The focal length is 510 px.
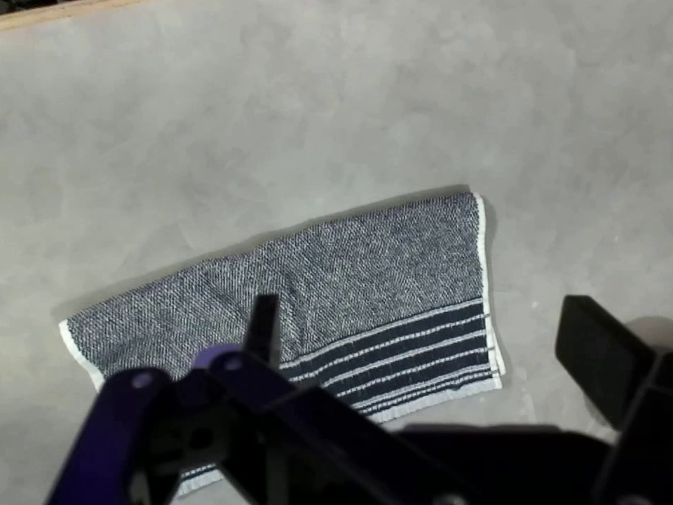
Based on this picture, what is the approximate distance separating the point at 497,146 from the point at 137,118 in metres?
0.355

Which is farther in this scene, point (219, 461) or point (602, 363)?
point (602, 363)

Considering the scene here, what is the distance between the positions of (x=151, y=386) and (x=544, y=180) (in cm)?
54.2

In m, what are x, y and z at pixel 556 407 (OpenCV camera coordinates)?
(0.280, 0.197, 0.659)

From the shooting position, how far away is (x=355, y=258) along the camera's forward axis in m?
0.523

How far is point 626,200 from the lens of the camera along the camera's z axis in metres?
0.597

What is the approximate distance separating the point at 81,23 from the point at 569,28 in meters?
0.460

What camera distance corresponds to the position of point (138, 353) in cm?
50.0

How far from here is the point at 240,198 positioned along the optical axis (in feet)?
1.618

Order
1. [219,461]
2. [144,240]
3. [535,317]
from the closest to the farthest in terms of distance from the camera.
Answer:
1. [219,461]
2. [144,240]
3. [535,317]

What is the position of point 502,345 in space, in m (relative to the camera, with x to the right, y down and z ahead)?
(0.197, 0.110, 0.613)

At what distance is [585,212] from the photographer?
0.588 meters

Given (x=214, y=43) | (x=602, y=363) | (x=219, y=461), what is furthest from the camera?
(x=214, y=43)

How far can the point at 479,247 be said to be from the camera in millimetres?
552

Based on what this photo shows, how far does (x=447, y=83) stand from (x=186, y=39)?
9.81 inches

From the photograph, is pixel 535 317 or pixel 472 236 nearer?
pixel 472 236

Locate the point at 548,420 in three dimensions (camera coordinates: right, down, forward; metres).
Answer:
(0.271, 0.215, 0.661)

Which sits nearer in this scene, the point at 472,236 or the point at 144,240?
the point at 144,240

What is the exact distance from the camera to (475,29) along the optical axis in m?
0.504

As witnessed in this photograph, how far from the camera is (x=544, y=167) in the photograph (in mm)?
561

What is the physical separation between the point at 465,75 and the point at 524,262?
0.219m

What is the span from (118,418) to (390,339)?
1.561 ft

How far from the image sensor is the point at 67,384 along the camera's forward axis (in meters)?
0.500
